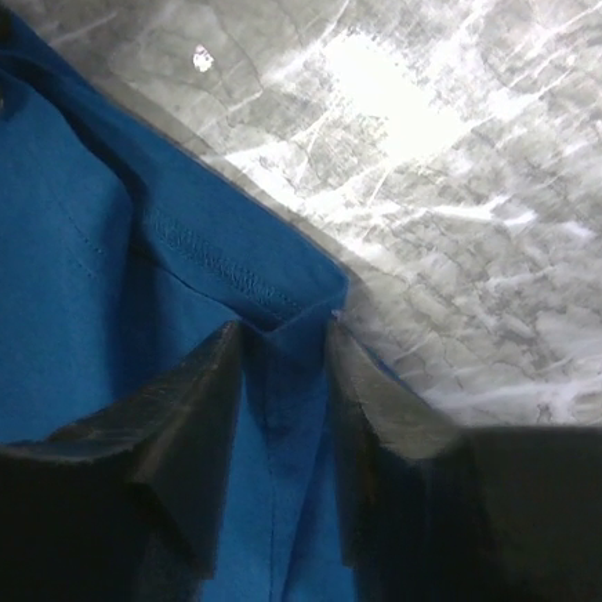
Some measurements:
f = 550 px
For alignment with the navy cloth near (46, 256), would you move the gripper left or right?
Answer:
left
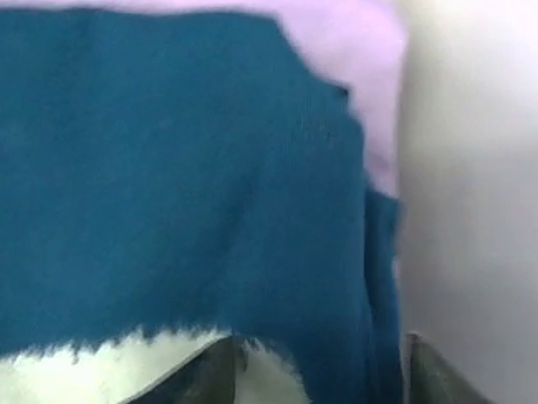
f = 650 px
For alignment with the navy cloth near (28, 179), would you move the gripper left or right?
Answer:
left
